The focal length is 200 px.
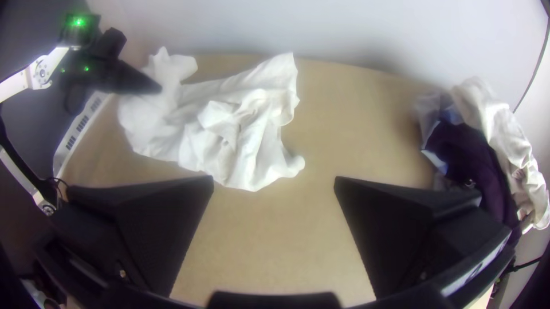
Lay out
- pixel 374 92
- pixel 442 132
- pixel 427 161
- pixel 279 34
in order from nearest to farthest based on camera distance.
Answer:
pixel 442 132 → pixel 427 161 → pixel 374 92 → pixel 279 34

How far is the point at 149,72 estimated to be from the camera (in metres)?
0.26

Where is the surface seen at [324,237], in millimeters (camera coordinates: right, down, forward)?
(65, 141, 228)

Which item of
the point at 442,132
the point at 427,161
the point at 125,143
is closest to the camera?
the point at 442,132

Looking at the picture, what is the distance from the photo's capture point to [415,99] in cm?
33.9

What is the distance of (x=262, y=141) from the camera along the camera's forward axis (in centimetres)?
28.5

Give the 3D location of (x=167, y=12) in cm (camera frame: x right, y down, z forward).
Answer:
(-44.3, -48.5, 60.5)

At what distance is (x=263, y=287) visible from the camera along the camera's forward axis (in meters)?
0.20

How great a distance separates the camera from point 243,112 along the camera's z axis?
299mm

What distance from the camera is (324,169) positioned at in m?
0.29

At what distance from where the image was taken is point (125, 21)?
0.71 metres

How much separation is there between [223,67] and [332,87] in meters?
0.30

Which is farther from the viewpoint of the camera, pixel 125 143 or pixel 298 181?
pixel 125 143

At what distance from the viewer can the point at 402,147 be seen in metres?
0.28

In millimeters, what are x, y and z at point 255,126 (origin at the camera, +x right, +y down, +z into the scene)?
(-30, -8, 286)

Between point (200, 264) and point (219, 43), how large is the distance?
0.70 metres

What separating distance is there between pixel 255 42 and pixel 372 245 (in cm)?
66.4

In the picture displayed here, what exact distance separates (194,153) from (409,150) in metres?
0.36

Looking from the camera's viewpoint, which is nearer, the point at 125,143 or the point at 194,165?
the point at 194,165

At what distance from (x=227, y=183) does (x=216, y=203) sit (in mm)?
43

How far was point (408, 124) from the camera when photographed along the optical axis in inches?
12.07

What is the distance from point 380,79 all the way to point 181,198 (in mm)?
444

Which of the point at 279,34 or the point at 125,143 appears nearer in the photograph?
the point at 125,143
